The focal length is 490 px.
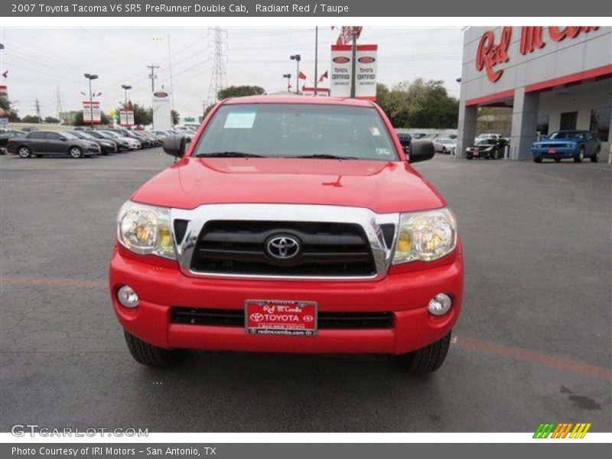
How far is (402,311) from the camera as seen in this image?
97.3 inches

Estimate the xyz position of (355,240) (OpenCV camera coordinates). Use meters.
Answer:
(0.25, 0.06, 2.47)

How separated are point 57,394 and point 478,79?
3123 cm

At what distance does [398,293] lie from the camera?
2.45m

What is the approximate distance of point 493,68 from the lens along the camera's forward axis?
1095 inches

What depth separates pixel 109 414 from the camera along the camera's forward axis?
2738mm

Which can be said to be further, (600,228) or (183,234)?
(600,228)

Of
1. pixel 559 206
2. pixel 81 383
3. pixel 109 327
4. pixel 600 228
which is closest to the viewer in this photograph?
pixel 81 383

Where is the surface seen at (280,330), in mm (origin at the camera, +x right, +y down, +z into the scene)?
(-128, 506, 2451)

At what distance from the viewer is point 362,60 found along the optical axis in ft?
68.3

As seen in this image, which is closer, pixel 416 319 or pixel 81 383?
pixel 416 319

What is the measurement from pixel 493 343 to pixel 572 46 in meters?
21.7

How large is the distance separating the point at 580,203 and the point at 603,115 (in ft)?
68.8

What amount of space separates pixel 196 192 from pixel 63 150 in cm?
2818

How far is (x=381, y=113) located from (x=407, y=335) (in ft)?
7.99

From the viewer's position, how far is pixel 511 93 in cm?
2625

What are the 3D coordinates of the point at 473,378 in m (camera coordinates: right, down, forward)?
(1.09, 0.96, 3.18)

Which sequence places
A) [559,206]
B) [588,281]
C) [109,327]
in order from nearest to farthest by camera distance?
[109,327]
[588,281]
[559,206]

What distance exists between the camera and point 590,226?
824 cm

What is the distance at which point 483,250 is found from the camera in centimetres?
651

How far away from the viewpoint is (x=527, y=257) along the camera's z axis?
20.2 feet

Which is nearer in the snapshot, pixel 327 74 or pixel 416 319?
pixel 416 319

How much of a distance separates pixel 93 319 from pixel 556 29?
945 inches
